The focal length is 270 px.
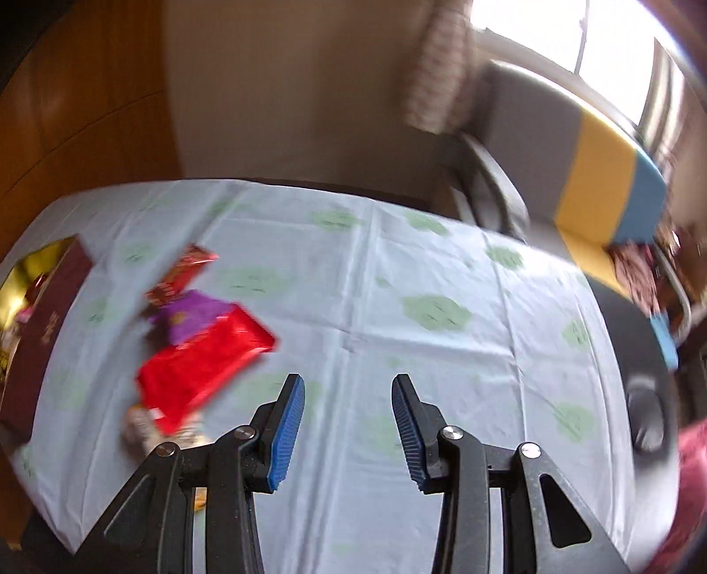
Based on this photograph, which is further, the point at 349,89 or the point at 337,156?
the point at 337,156

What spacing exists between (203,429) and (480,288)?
0.302m

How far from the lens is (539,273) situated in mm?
311

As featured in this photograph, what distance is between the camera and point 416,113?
2.392ft

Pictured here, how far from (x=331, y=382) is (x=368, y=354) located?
40 mm

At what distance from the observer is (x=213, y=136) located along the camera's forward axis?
1.074 meters

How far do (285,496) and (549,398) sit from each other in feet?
0.822

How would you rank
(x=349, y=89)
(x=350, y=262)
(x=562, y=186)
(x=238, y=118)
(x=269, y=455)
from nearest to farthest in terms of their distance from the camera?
(x=269, y=455)
(x=350, y=262)
(x=562, y=186)
(x=349, y=89)
(x=238, y=118)

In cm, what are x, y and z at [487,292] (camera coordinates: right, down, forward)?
(15.8, -1.8, 27.8)

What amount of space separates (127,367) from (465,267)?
0.373 m

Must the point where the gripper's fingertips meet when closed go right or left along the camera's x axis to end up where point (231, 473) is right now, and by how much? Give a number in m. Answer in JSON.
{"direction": "left", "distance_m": 0.031}

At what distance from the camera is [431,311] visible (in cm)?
25.5

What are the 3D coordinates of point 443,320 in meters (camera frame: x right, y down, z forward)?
(0.092, 0.012, 0.249)

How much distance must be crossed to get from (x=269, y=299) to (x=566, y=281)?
1.354ft

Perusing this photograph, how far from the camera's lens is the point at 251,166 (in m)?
1.212

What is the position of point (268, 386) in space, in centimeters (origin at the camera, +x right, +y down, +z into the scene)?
(-6.0, 5.9, 19.5)

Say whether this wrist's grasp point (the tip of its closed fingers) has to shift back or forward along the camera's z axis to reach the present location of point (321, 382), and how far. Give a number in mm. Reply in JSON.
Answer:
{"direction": "forward", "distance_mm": 74}

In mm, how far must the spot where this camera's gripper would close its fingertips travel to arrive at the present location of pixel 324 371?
83

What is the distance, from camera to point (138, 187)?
1.249 ft

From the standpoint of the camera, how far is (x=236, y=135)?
1075 millimetres

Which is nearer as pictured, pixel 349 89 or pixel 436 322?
pixel 436 322

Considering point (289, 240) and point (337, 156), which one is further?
point (337, 156)

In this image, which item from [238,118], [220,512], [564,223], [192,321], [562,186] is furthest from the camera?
[238,118]

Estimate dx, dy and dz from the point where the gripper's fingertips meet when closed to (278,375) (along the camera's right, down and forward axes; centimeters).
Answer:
(-5.5, 1.5, 7.3)

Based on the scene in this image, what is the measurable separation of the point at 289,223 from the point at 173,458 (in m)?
0.295

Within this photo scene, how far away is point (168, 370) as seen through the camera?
0.160 m

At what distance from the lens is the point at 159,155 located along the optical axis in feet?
3.282
